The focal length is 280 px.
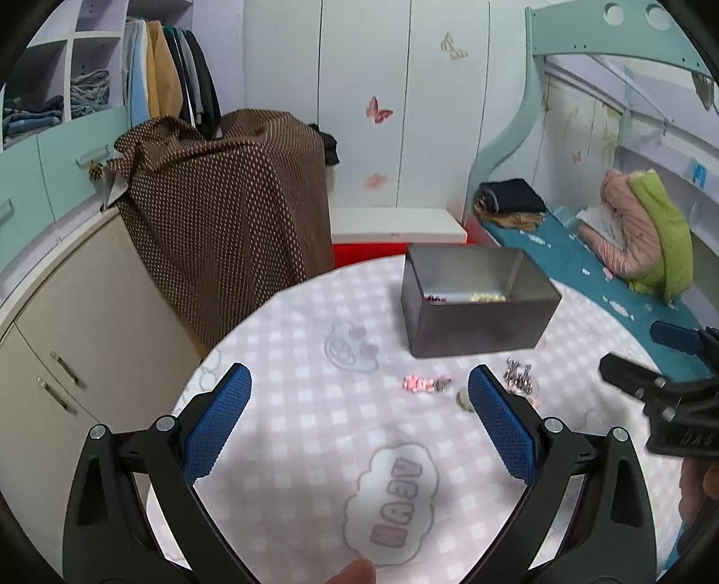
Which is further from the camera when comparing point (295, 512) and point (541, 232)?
point (541, 232)

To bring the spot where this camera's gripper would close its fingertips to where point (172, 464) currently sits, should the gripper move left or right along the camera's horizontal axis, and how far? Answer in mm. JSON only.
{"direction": "left", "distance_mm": 47}

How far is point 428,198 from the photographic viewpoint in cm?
133.8

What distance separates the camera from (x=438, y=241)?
44.95 inches

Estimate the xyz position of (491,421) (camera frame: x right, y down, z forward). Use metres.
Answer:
(0.049, 0.049, 0.085)

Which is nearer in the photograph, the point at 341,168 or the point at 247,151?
the point at 247,151

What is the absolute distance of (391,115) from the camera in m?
1.07

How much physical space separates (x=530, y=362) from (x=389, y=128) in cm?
120.1

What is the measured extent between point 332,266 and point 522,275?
837mm

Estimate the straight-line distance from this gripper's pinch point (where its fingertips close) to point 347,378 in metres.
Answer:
0.10

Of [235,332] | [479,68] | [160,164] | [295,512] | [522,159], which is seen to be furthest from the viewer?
[522,159]

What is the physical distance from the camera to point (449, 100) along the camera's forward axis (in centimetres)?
102.2

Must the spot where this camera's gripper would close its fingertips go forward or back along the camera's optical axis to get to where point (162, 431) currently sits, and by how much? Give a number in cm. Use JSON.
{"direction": "back", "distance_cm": 7.3}

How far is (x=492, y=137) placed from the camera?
1123mm

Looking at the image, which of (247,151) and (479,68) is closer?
(247,151)

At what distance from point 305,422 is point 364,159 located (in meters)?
1.24

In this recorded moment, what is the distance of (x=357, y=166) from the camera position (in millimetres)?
1224

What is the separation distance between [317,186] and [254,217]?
345 mm

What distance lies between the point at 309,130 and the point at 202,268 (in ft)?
1.87

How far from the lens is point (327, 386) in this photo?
0.723 ft

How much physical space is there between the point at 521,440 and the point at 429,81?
137.0cm

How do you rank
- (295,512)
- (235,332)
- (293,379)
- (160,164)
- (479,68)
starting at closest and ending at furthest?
(295,512) → (293,379) → (235,332) → (160,164) → (479,68)

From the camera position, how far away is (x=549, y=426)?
62mm

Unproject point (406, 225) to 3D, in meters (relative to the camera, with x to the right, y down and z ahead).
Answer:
(0.201, -0.278, 1.178)

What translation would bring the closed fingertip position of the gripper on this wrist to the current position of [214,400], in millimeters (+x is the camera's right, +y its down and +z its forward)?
(-50, 3, -51)

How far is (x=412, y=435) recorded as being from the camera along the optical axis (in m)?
0.18

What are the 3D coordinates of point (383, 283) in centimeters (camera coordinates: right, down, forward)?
(2.8, -0.7, 33.3)
